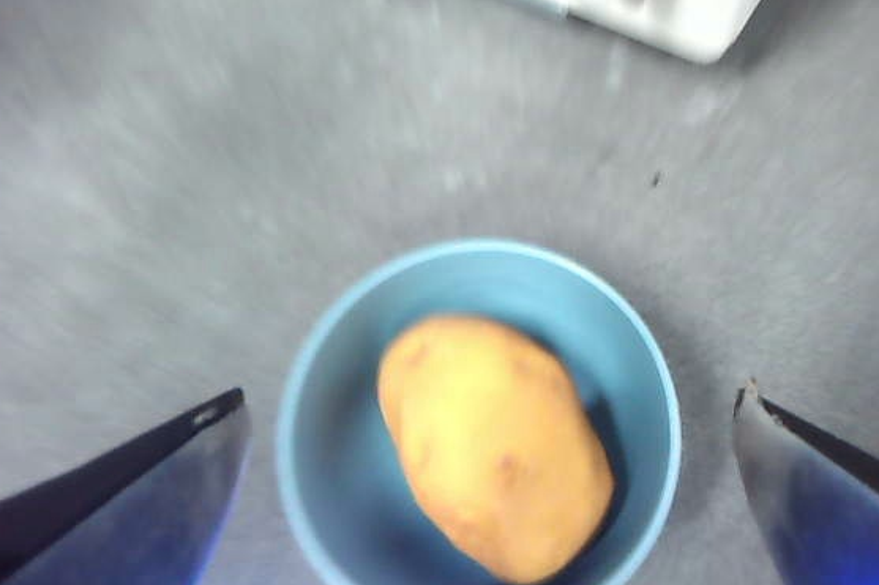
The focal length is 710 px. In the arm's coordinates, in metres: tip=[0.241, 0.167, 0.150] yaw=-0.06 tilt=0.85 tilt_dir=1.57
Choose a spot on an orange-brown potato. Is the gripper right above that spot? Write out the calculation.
Orange-brown potato: at (496, 447)
Going straight down, the gripper lands at: (508, 493)
Error right in the picture ≈ -0.004 m
Error up in the picture ≈ 0.014 m
Picture right, in the arm's axes = (cos(yaw), sin(yaw)) = (cos(-0.06), sin(-0.06)) = (0.998, -0.060)
Picture up, in the arm's axes = (-sin(yaw), cos(yaw)) = (0.060, 0.998)
Move = error right × picture right + error up × picture up = -0.004 × (0.998, -0.060) + 0.014 × (0.060, 0.998) = (-0.003, 0.014) m
New position = tip + move = (0.241, 0.167) + (-0.003, 0.014) = (0.238, 0.181) m
Length of the move = √((-0.003)² + 0.014²) = 0.014 m
Lined up (within 0.02 m)? 0.014 < 0.02, so yes
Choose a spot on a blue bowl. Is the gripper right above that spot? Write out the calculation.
Blue bowl: at (330, 439)
Going straight down, the gripper lands at: (508, 493)
Error right in the picture ≈ -0.059 m
Error up in the picture ≈ 0.020 m
Picture right, in the arm's axes = (cos(yaw), sin(yaw)) = (cos(-0.06), sin(-0.06)) = (0.998, -0.060)
Picture up, in the arm's axes = (-sin(yaw), cos(yaw)) = (0.060, 0.998)
Move = error right × picture right + error up × picture up = -0.059 × (0.998, -0.060) + 0.020 × (0.060, 0.998) = (-0.058, 0.024) m
New position = tip + move = (0.241, 0.167) + (-0.058, 0.024) = (0.183, 0.191) m
Length of the move = √((-0.058)² + 0.024²) = 0.063 m
Lined up (within 0.02 m)? 0.063 ≥ 0.02, so no
